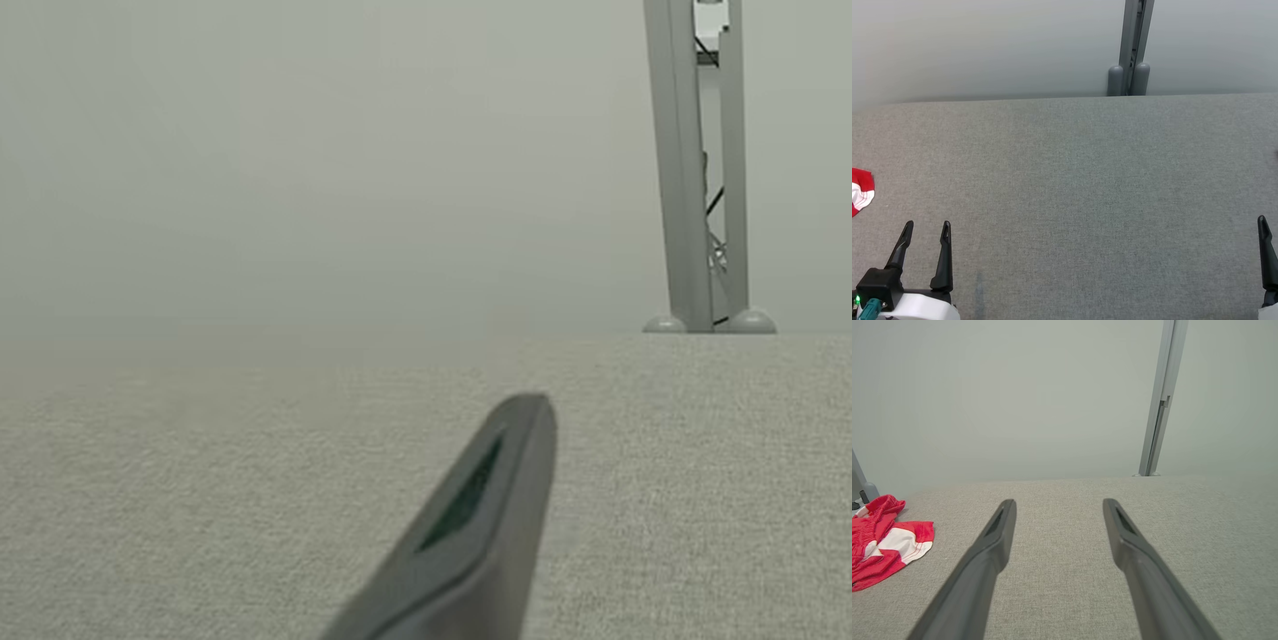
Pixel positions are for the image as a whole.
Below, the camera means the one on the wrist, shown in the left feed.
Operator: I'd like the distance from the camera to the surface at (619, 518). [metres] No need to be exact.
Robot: Around 0.33 metres
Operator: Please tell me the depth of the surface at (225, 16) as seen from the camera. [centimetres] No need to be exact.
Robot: Around 80 centimetres
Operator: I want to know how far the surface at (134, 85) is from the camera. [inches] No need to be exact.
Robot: Around 34 inches
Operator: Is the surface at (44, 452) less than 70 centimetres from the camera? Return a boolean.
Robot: True
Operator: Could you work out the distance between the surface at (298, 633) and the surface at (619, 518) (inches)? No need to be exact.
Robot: Around 4 inches
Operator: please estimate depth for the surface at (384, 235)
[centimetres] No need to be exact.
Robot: Around 84 centimetres
